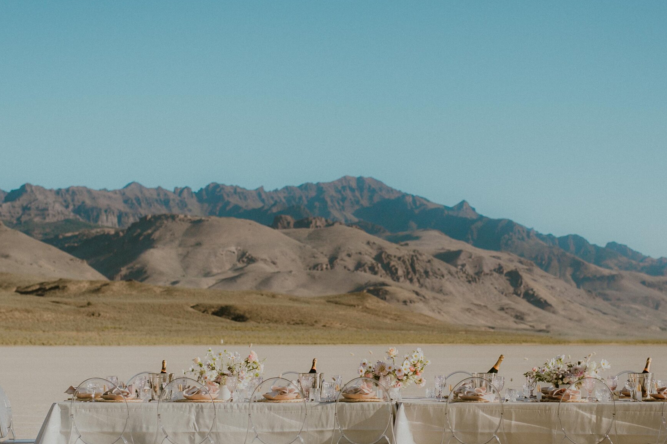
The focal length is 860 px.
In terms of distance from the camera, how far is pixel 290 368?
26905mm

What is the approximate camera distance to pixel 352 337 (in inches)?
2477

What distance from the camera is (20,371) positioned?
26118mm

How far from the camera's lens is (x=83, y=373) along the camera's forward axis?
2546 centimetres

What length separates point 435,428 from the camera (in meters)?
7.43

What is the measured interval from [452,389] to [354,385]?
89cm

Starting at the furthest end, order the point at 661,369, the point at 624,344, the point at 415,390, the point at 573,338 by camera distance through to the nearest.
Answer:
the point at 573,338
the point at 624,344
the point at 661,369
the point at 415,390

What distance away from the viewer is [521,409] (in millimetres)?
7395

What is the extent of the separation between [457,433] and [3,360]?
27807mm

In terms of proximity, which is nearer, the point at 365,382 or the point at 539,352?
the point at 365,382

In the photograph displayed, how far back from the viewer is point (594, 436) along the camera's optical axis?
730 cm

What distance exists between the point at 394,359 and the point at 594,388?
1.79 meters

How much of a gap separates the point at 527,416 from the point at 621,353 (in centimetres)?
3785

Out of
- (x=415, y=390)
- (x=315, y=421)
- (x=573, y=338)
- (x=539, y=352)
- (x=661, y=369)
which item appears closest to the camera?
(x=315, y=421)

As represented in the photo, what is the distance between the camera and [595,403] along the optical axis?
7294 mm

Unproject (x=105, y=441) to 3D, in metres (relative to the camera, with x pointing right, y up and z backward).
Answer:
(-1.93, -1.87, -7.41)

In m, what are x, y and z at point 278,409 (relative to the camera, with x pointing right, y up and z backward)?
(-0.48, -1.62, -7.41)

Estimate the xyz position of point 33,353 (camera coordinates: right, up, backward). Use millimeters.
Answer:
(-12421, -5468, -36465)

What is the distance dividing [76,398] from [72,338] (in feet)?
148

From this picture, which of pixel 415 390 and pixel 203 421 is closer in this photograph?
pixel 203 421

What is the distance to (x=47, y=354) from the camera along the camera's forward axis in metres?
36.0

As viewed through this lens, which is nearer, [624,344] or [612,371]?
[612,371]

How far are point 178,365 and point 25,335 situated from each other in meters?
27.1
